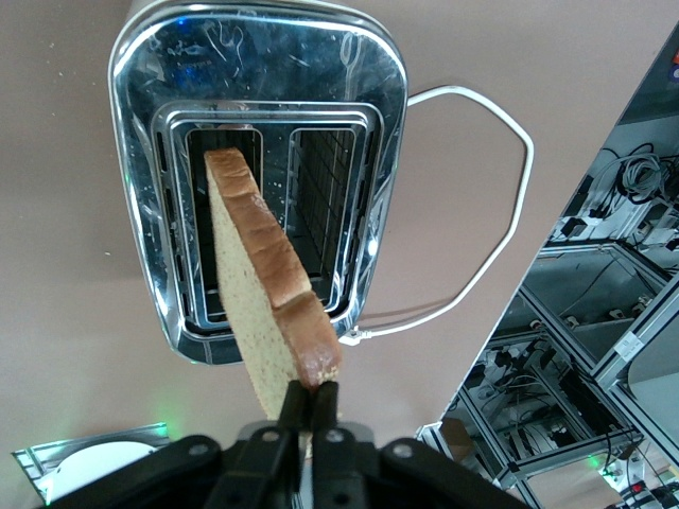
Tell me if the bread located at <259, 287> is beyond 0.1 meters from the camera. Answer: yes
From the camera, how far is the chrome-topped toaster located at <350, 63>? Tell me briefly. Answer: Depth: 0.200 meters.
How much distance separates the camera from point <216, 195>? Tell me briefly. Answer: Roughly 0.203 meters.
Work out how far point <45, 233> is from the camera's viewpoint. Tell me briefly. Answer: About 0.389 meters.
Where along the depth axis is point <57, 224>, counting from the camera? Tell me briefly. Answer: Estimated at 0.387 meters.
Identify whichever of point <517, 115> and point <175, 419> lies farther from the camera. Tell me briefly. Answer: I think point <175, 419>.
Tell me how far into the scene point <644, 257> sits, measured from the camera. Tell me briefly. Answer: Its depth is about 1.862 meters.
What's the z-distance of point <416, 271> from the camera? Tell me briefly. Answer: It's about 0.594 meters away.
